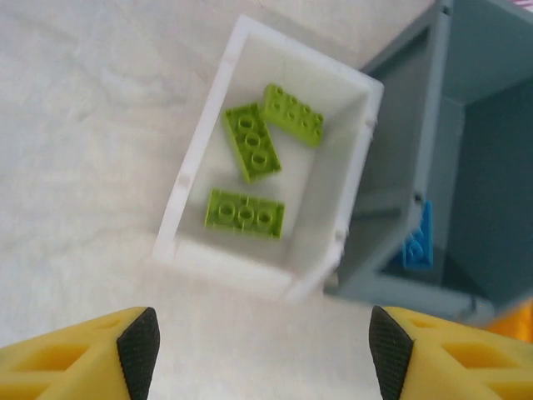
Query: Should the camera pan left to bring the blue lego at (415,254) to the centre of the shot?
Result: no
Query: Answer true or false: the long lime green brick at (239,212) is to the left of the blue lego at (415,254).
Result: true
